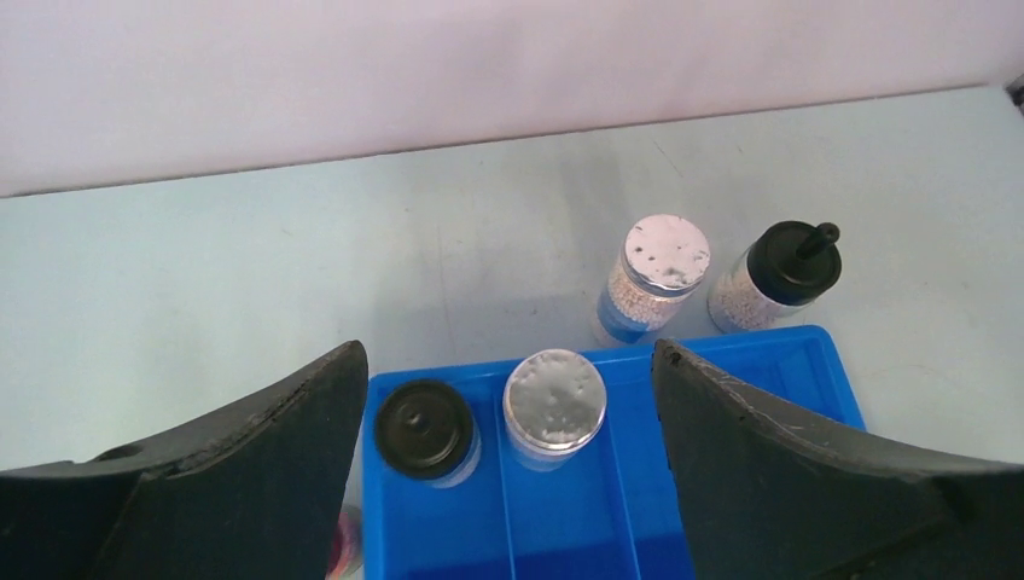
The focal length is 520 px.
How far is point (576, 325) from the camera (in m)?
0.475
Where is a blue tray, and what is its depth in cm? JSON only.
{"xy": [574, 522], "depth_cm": 40.5}
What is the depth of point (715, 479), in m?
0.104
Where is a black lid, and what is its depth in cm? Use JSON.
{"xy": [795, 265], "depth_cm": 38.1}
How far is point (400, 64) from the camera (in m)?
0.453
